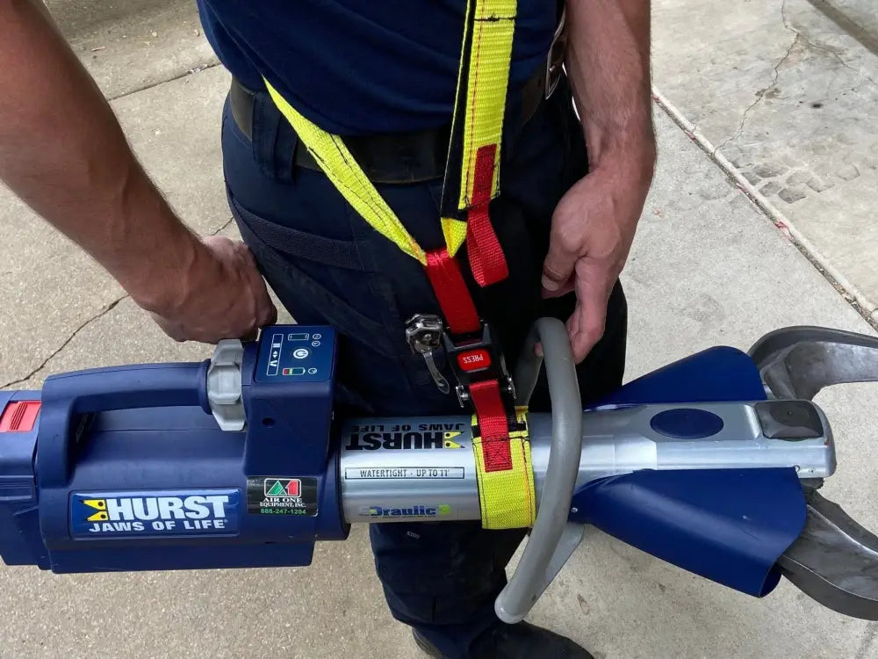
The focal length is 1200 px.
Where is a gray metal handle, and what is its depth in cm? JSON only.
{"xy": [555, 471], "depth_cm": 95.8}
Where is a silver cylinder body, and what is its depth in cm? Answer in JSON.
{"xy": [610, 448], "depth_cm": 103.8}
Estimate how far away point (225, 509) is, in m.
1.042
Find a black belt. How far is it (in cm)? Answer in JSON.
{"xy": [403, 145], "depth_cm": 101.2}
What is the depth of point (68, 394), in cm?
103.9
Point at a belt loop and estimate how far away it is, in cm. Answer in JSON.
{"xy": [265, 133], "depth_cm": 103.9}
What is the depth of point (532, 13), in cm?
101.3
